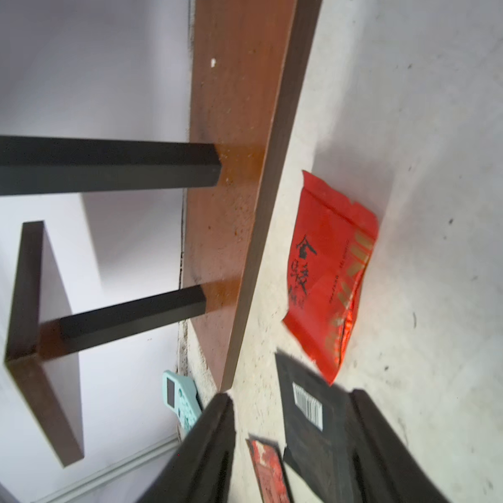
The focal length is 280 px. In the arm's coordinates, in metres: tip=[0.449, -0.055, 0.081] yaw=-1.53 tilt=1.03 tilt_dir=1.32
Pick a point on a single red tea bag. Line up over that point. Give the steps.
Single red tea bag: pixel (329, 278)
Going straight down, the gripper lands at: (408, 348)
Gap right in the picture ≈ -0.040 m
Gap up in the picture ≈ 0.022 m
Picture right, in the arm's axes = (cos(yaw), sin(yaw)) = (cos(-1.53), sin(-1.53)) = (0.041, -0.999)
Picture up, in the arm's axes = (-sin(yaw), cos(yaw)) = (0.999, 0.041)
Move = gap right * picture right + gap up * picture up = -0.040 * (0.041, -0.999) + 0.022 * (0.999, 0.041) = (0.020, 0.041) m
Goal = tip + move = (0.449, -0.055) + (0.020, 0.041) = (0.469, -0.014) m
Length of the move = sqrt(0.020^2 + 0.041^2) = 0.046 m
Lined up already (within 0.02 m)? 0.046 >= 0.02, so no
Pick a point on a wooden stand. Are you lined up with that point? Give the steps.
Wooden stand: pixel (238, 174)
Going straight down, the gripper lands at: (408, 348)
Gap right in the picture ≈ -0.136 m
Gap up in the picture ≈ 0.073 m
Picture right, in the arm's axes = (cos(yaw), sin(yaw)) = (cos(-1.53), sin(-1.53)) = (0.041, -0.999)
Picture up, in the arm's axes = (-sin(yaw), cos(yaw)) = (0.999, 0.041)
Move = gap right * picture right + gap up * picture up = -0.136 * (0.041, -0.999) + 0.073 * (0.999, 0.041) = (0.067, 0.139) m
Goal = tip + move = (0.449, -0.055) + (0.067, 0.139) = (0.516, 0.084) m
Length of the move = sqrt(0.067^2 + 0.139^2) = 0.154 m
Lined up (within 0.02 m)? 0.154 >= 0.02, so no
